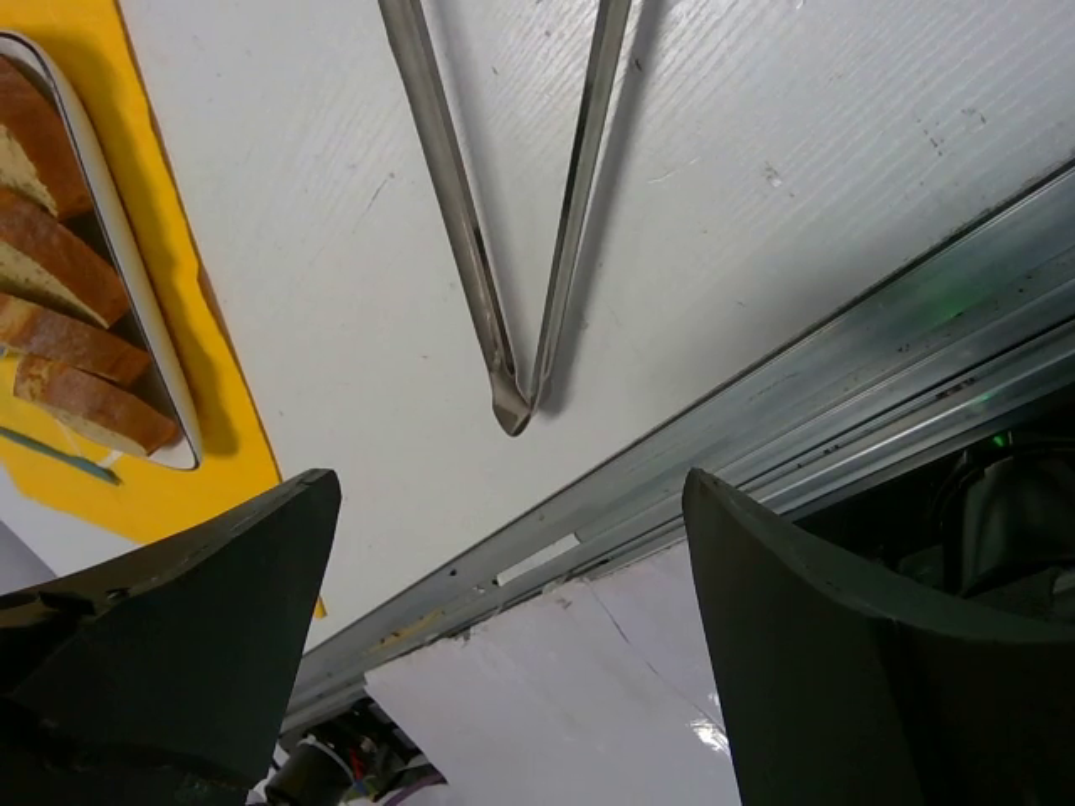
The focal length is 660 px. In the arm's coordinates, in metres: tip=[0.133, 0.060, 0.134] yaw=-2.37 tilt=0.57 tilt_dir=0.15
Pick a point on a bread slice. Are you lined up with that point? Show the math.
Bread slice: at (51, 269)
Spot straight below the gripper: (682, 294)
Offset right in the picture ≈ -0.315 m
Offset up in the picture ≈ -0.026 m (measured parallel to the ground, though from here the point appears above the landing spot)
Picture right, in the arm's axes = (cos(yaw), sin(yaw)) = (cos(-2.37), sin(-2.37)) = (-0.717, -0.697)
Picture up, in the arm's axes = (-sin(yaw), cos(yaw)) = (0.697, -0.717)
Move = offset right × picture right + offset up × picture up = -0.315 × (-0.717, -0.697) + (-0.026) × (0.697, -0.717) = (0.208, 0.238) m
New position = tip + move = (0.133, 0.060) + (0.208, 0.238) = (0.341, 0.298) m
Length of the move = √(0.208² + 0.238²) = 0.316 m
Lined up (within 0.02 m)? 0.316 ≥ 0.02, so no
